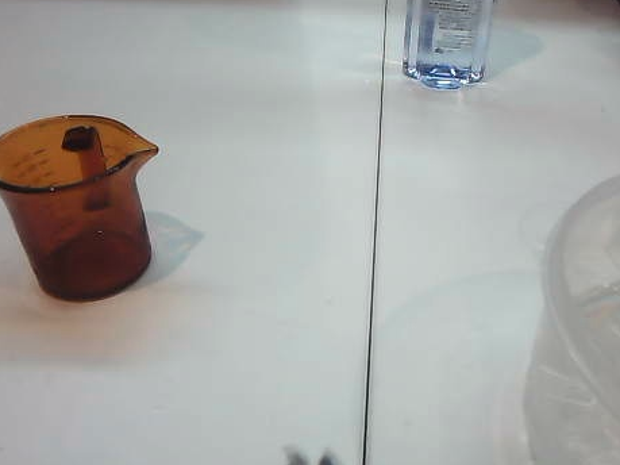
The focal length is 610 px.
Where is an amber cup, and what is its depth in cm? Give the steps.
Position in the image: (61, 170)
Edge pixels: (37, 121), (137, 276)
Size in pixels = √((137 − 37)² + (276 − 121)²) = 184 px
True size ≈ 7.9 cm
Distance = focal length × true size ÷ size in pixels = 610 × 7.9 ÷ 184 = 26.2 cm
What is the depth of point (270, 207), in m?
0.329
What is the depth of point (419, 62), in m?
0.450
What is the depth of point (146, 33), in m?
0.503
